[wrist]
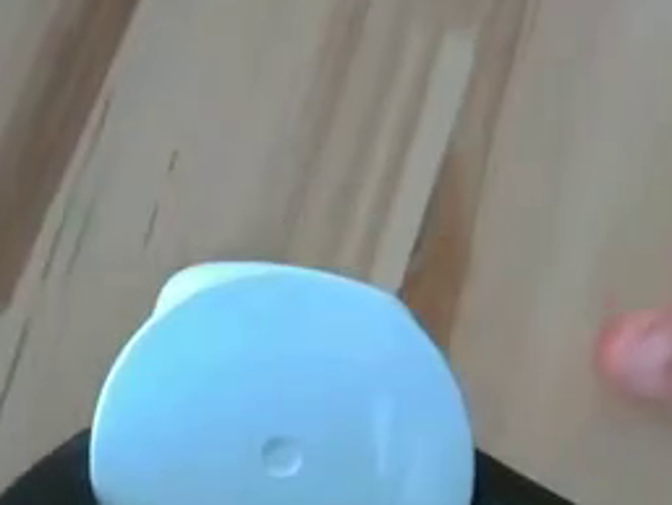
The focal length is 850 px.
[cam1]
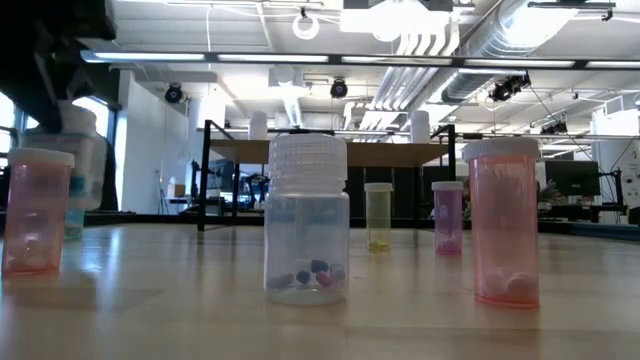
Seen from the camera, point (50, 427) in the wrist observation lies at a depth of 0.187 m.
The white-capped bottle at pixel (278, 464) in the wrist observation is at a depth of 0.081 m.
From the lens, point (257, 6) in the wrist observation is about 0.227 m away.
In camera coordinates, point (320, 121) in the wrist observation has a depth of 0.223 m.
